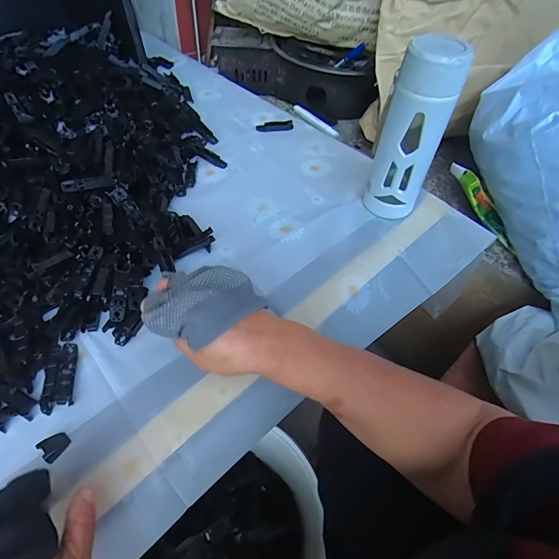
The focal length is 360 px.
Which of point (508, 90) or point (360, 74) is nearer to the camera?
point (508, 90)

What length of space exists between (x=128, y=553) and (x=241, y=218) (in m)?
0.383

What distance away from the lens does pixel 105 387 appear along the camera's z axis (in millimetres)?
362

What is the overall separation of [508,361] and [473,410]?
0.693 ft

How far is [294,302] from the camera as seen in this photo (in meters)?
0.424

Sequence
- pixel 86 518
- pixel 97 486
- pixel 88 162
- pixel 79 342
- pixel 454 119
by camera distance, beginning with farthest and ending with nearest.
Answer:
pixel 454 119 → pixel 88 162 → pixel 79 342 → pixel 97 486 → pixel 86 518

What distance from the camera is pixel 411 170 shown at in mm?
452

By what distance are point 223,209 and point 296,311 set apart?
0.646 feet

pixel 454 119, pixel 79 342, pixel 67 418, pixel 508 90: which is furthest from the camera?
pixel 454 119

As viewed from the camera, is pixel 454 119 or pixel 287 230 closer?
pixel 287 230

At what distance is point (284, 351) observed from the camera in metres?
0.314

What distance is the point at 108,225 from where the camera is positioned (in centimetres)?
43.7

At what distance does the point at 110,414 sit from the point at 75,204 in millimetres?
280

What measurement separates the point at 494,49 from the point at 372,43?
0.866 ft

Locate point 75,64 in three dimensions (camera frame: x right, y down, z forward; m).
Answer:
(-0.342, -0.359, 0.611)

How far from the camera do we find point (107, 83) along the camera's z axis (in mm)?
606

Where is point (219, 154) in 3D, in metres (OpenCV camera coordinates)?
(-0.098, -0.206, 0.599)

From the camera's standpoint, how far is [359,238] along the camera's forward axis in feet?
1.579

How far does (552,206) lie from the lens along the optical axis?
0.506 m

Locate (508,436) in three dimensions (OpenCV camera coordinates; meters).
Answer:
(0.180, 0.124, 0.287)

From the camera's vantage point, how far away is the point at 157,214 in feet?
1.517

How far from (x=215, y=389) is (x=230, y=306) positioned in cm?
9.1
